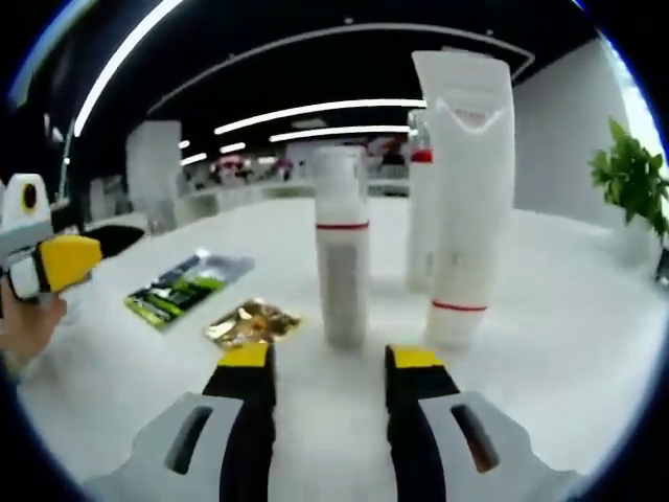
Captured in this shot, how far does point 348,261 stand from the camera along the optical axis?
0.399 ft

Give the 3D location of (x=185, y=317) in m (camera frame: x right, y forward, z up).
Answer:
(-0.140, 0.170, -0.064)

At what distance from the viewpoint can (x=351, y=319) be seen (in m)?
0.14

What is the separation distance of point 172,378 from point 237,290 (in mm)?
128

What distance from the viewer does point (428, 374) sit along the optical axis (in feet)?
0.24

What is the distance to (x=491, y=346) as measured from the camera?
0.397 feet

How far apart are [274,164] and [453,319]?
4.33m

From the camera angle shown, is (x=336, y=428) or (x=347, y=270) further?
(x=347, y=270)

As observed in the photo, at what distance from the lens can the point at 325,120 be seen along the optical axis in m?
3.85

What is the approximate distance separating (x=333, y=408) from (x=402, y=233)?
0.34 metres

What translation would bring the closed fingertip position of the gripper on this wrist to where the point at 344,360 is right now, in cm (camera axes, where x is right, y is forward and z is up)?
(-0.4, 0.5, -1.7)

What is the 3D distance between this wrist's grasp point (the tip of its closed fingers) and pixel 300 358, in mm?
38

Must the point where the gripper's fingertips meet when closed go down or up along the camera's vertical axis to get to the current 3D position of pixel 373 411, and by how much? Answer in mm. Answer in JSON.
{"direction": "down", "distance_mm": 30}

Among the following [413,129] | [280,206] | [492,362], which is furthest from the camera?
[280,206]

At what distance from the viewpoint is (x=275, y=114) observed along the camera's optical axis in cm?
359.5

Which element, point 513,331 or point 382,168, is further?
point 382,168

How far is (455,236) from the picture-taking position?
0.11m

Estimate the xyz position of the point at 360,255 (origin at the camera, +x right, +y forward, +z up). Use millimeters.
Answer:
(15, 122, -3)

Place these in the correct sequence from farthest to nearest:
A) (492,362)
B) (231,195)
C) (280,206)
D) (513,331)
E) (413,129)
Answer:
1. (231,195)
2. (280,206)
3. (413,129)
4. (513,331)
5. (492,362)

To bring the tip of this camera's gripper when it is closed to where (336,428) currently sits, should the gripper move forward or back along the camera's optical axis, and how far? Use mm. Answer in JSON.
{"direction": "back", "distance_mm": 43}

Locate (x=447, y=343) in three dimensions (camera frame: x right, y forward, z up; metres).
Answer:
(0.079, 0.128, -0.064)

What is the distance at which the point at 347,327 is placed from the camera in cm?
13.8

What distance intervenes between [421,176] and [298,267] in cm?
17.9

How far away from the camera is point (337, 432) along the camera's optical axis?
0.271ft

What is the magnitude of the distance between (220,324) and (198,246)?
0.930 feet

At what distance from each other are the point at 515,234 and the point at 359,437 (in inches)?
20.14

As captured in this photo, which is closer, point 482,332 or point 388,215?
point 482,332
